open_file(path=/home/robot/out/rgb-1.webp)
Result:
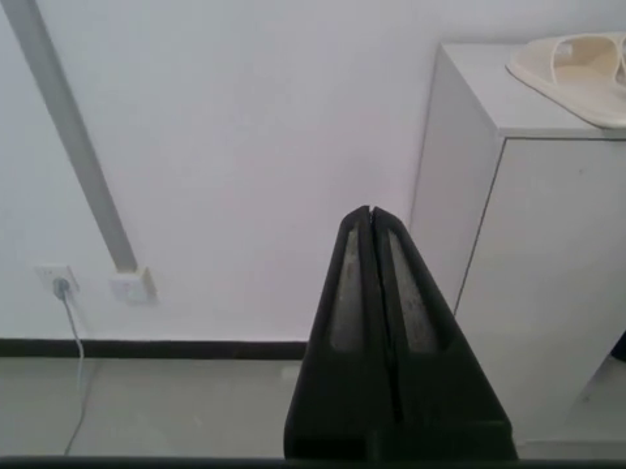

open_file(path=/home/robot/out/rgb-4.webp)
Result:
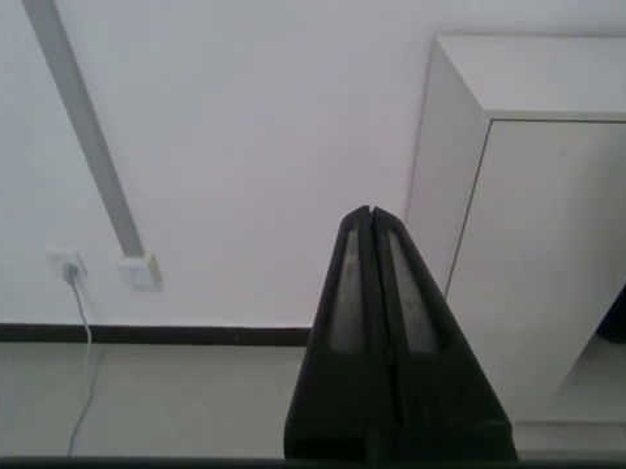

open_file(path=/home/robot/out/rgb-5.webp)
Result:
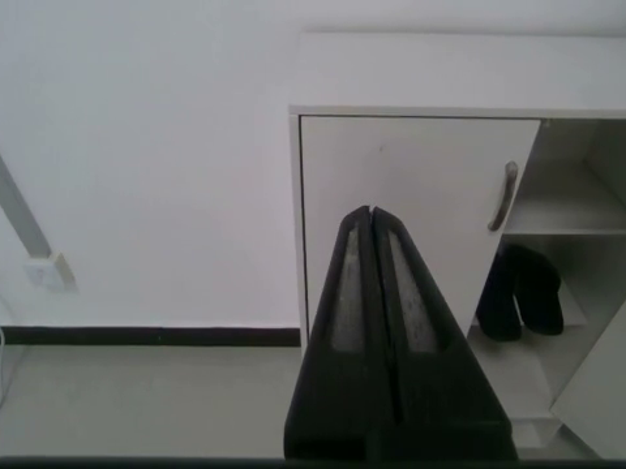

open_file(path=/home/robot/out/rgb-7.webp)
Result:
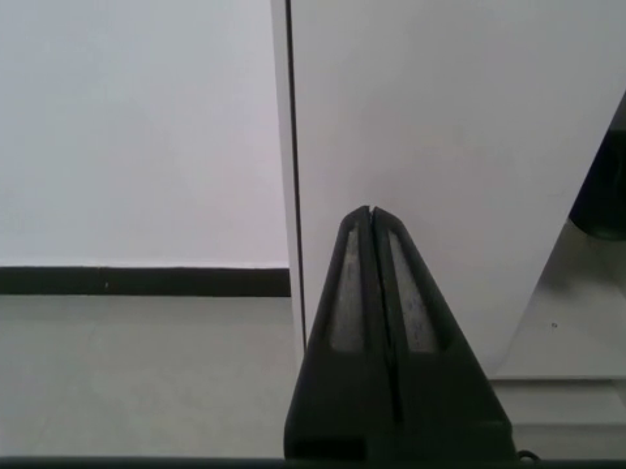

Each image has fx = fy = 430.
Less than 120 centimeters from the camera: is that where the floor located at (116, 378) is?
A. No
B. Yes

B.

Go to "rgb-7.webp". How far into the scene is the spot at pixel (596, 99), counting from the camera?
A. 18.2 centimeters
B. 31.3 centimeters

B.

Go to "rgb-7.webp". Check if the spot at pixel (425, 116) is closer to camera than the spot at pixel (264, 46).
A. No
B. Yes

B.

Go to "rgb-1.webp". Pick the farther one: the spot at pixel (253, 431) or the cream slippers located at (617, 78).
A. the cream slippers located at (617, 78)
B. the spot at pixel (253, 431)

B.

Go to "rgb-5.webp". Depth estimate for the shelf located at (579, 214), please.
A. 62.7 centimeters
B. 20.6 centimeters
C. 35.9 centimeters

A.

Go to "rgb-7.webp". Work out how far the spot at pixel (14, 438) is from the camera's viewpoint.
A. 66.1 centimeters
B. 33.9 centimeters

A.

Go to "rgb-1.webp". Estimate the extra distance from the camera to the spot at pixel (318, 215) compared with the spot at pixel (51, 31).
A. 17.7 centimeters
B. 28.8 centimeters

A.

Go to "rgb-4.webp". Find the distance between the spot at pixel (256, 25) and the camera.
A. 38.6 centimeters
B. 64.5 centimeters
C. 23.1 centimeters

B.

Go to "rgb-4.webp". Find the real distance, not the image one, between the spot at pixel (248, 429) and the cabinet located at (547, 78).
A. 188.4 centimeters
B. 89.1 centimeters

B.

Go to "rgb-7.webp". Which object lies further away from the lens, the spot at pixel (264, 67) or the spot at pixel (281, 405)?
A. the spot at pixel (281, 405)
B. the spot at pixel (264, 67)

A.

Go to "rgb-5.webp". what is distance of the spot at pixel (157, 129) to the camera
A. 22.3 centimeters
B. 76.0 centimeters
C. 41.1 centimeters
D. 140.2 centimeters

B.

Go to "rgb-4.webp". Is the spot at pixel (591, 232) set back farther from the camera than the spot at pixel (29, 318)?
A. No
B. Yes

A.

